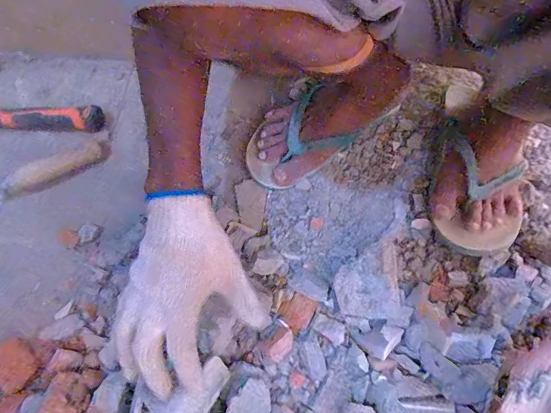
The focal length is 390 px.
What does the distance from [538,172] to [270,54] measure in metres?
0.417

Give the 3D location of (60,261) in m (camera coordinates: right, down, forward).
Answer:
(-0.281, 0.071, 0.512)

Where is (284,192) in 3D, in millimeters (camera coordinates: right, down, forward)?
(13, -20, 551)

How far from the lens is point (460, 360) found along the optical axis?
439mm

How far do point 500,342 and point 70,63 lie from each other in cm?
73.2

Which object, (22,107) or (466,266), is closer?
(466,266)

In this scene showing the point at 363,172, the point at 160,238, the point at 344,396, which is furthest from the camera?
the point at 363,172

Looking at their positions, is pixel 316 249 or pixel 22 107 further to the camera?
pixel 22 107

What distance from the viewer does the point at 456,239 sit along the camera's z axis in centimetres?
48.9

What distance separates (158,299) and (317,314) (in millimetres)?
197

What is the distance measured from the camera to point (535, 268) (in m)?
0.497

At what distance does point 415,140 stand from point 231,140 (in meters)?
0.275

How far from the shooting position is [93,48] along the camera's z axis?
0.664 meters

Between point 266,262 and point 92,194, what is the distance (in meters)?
0.269

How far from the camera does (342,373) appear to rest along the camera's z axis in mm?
443

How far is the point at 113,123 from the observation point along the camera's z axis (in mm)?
601

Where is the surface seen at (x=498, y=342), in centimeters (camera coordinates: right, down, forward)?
(24.8, 15.0, 44.8)

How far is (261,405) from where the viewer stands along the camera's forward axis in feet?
1.362

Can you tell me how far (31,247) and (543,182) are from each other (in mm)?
702

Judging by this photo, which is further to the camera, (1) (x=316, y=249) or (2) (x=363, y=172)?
(2) (x=363, y=172)

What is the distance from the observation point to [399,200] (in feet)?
1.806

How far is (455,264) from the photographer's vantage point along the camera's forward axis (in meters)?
0.505

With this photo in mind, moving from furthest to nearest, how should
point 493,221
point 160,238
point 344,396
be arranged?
point 493,221
point 344,396
point 160,238
